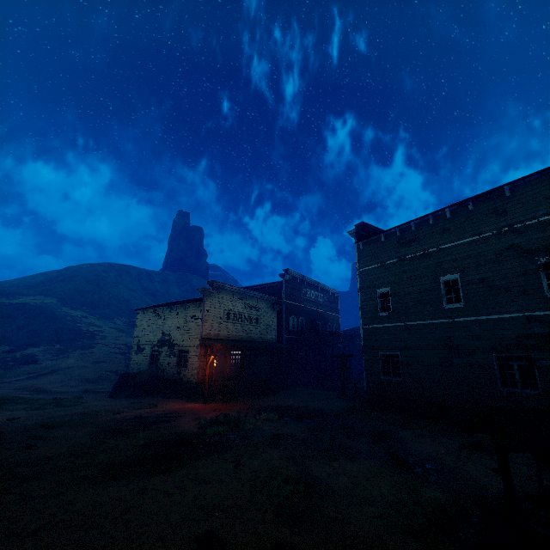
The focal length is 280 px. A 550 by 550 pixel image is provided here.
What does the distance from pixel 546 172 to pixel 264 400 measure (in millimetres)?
19837

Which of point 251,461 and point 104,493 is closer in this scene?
point 104,493

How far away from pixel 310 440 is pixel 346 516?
5404 mm

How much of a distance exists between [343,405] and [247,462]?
10.9m

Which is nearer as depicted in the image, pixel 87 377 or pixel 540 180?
pixel 540 180

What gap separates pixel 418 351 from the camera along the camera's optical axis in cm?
1534

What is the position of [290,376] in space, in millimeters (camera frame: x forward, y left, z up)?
(26938, -1557, -9975)

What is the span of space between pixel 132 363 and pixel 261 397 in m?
13.7

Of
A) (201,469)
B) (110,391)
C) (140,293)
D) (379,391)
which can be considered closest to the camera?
(201,469)

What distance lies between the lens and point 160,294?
78.6m

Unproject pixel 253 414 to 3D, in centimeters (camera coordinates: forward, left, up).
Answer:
(1485, 114, -754)

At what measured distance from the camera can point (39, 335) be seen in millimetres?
38938

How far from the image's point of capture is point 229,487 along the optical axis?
669 centimetres

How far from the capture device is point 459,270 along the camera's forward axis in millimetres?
14328

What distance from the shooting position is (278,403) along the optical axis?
18234mm

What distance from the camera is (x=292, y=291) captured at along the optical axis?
110 feet

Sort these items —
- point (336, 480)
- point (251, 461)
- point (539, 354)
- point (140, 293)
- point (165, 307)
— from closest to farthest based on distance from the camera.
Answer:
point (336, 480), point (251, 461), point (539, 354), point (165, 307), point (140, 293)

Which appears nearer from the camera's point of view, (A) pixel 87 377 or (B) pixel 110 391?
(B) pixel 110 391

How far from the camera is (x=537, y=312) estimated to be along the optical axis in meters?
11.6

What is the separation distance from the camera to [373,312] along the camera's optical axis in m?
18.2

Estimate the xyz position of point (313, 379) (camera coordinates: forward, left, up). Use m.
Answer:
(29.14, -4.05, -11.06)

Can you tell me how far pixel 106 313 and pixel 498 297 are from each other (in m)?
58.7

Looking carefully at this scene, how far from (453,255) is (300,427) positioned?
11765 mm
